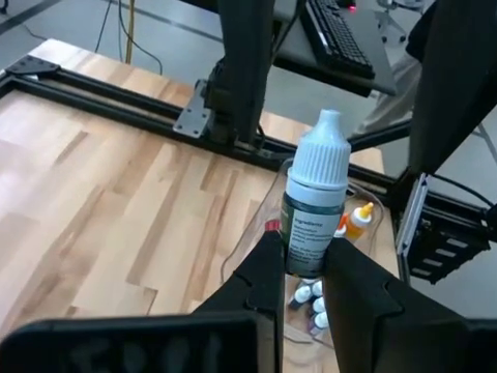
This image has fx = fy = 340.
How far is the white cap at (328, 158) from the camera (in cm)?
9.0
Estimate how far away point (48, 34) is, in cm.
204.7
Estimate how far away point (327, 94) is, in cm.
246.8
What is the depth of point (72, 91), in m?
0.605
